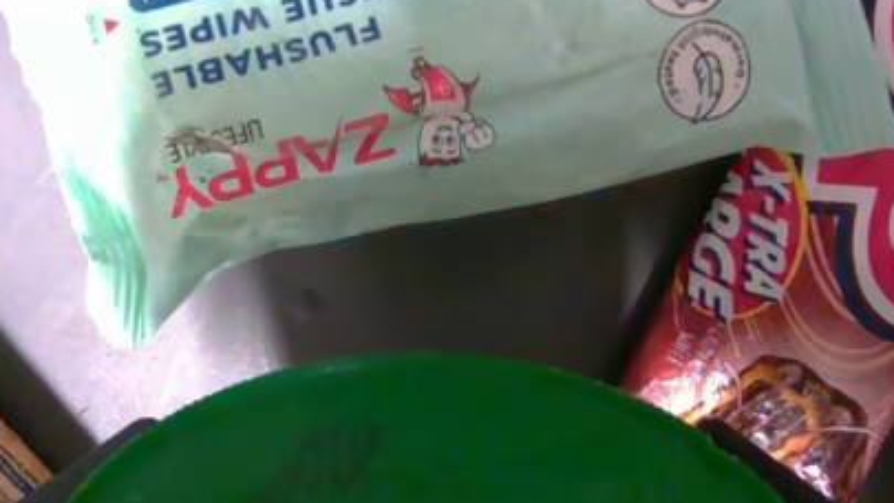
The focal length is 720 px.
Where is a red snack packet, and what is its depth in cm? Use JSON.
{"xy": [839, 250], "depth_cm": 11.5}
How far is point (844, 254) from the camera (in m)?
0.115
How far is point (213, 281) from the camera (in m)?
0.136
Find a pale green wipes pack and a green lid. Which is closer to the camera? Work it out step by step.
Pale green wipes pack: pixel (378, 20), depth ≈ 10.0 cm
Green lid: pixel (433, 482), depth ≈ 6.5 cm
Compare the depths: 6.5 < 10.0
Closer: green lid
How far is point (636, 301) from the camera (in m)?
0.136
